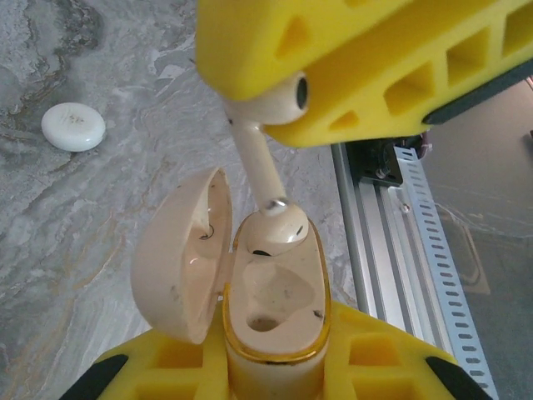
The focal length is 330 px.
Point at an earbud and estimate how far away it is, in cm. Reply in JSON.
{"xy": [254, 146], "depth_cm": 6.7}
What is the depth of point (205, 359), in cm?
6.0
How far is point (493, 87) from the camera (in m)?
0.073
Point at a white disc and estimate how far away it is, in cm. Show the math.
Location: (73, 127)
Opposite edges: (73, 102), (73, 152)
Size in pixels = 152 − 102 = 50 px
Actual size ≈ 4.6 cm
Depth = focal length × actual size / size in pixels = 330 × 4.6 / 50 = 30.4 cm
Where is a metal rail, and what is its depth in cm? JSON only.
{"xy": [400, 233], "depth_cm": 37.5}
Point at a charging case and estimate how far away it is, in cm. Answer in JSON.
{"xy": [275, 309], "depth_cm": 6.8}
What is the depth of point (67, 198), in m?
0.269
